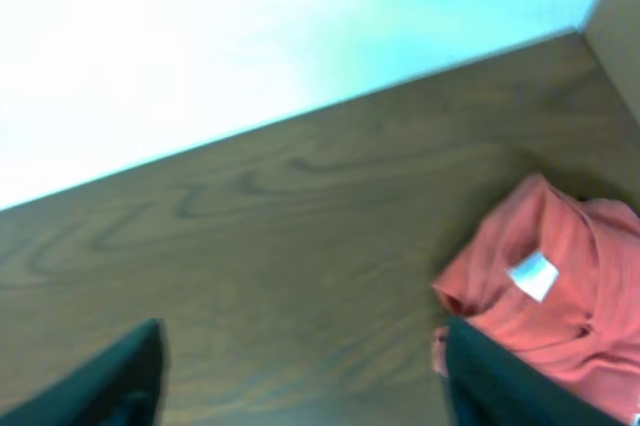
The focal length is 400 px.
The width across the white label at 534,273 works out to 1.3 inches.
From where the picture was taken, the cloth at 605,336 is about 12.2 inches away.
